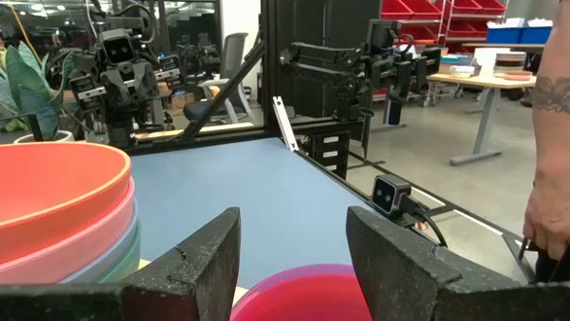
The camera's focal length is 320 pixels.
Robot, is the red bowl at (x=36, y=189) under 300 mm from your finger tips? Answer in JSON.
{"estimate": true}
